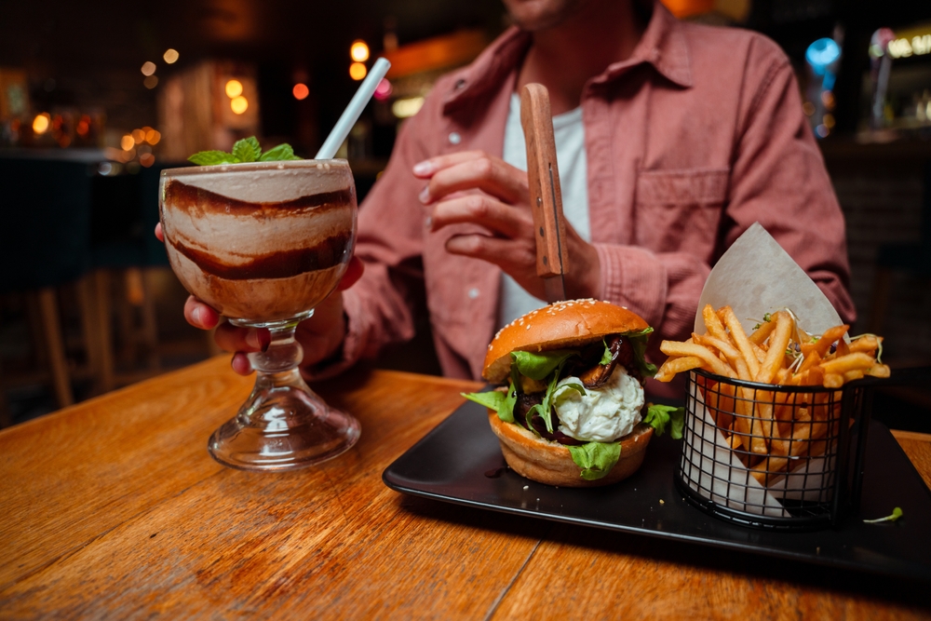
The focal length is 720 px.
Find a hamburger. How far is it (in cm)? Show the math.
Pixel: (573, 393)
Edge pixels: (547, 307), (600, 484)
Span in pixels = sqrt((600 - 547)**2 + (484 - 307)**2) = 185 px
Physical span ~ 10.2 cm
Depth = focal length * physical span / span in pixels = 720 * 10.2 / 185 = 39.7 cm
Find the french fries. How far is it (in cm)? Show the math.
Pixel: (774, 363)
Edge pixels: (660, 367), (887, 376)
Span in pixels = sqrt((887 - 660)**2 + (376 - 367)**2) = 227 px
Physical span ~ 10.5 cm
Depth = focal length * physical span / span in pixels = 720 * 10.5 / 227 = 33.3 cm
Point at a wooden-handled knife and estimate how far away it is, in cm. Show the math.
Pixel: (545, 190)
Edge pixels: (533, 84), (556, 300)
Span in pixels = sqrt((556 - 533)**2 + (300 - 84)**2) = 217 px
Physical span ~ 12.5 cm
Depth = focal length * physical span / span in pixels = 720 * 12.5 / 217 = 41.5 cm
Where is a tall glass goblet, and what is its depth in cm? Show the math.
Pixel: (271, 288)
Edge pixels: (249, 165), (288, 469)
Span in pixels = sqrt((288 - 249)**2 + (469 - 165)**2) = 306 px
Physical span ~ 17.0 cm
Depth = focal length * physical span / span in pixels = 720 * 17.0 / 306 = 40.0 cm
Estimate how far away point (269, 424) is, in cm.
44.6
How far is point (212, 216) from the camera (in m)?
0.37
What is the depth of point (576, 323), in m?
0.39
